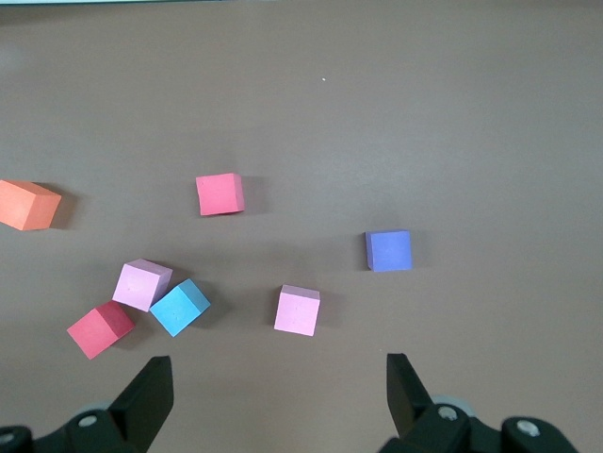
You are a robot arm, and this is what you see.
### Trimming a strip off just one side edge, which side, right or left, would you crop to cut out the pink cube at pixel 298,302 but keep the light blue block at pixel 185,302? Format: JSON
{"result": "right"}

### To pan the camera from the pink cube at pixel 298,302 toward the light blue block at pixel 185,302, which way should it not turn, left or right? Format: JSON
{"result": "right"}

